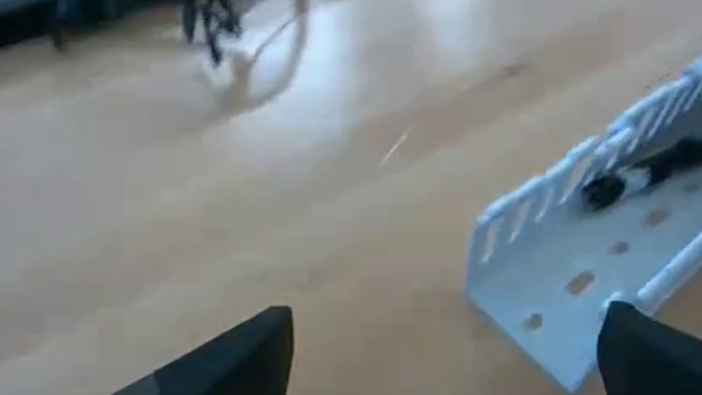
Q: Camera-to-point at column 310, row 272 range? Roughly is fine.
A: 19 cm.
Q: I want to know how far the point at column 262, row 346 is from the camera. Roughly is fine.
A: 9 cm.
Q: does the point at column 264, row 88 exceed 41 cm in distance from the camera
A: No.
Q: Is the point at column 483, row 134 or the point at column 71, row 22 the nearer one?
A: The point at column 483, row 134.
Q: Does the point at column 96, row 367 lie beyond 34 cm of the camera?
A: No.
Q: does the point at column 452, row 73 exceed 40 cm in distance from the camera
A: No.
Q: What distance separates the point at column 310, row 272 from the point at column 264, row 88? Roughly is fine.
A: 11 cm.
